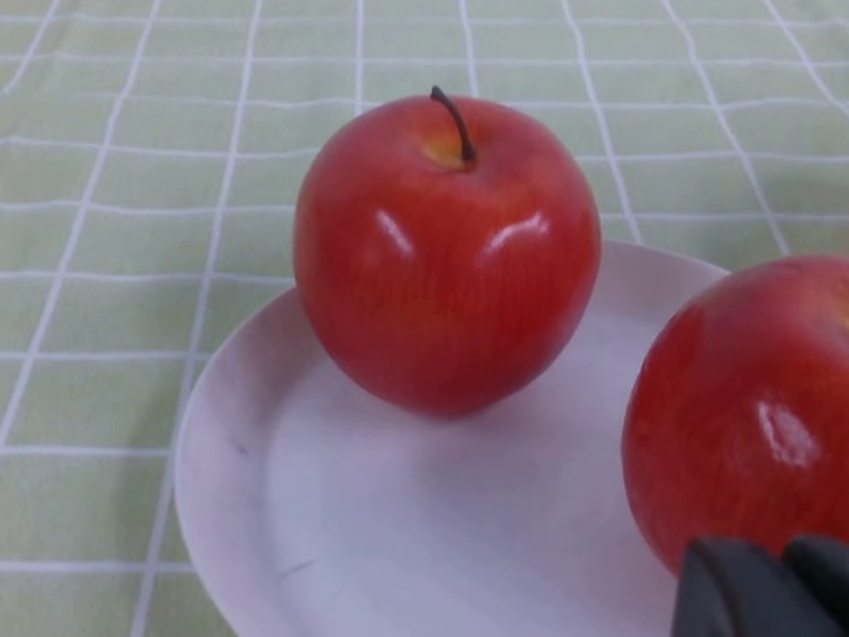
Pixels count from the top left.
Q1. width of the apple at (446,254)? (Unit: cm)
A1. approximately 7.8 cm

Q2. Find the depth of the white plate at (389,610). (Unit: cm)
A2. approximately 25.6 cm

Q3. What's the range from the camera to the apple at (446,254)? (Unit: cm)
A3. approximately 25.4 cm

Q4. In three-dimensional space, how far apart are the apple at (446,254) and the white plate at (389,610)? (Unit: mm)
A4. approximately 85 mm

